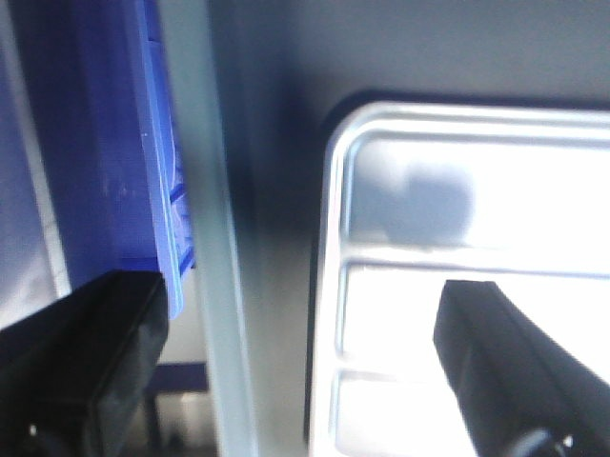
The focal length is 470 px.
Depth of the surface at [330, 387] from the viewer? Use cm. The camera is 16.2 cm from the surface at [330, 387].
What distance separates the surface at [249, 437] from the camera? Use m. Maybe 0.175 m.
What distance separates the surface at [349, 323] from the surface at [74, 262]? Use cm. approx 11.6 cm
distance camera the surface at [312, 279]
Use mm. Estimated at 154 mm.
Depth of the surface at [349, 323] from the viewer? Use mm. Maybe 153 mm.
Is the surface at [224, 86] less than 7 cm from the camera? No
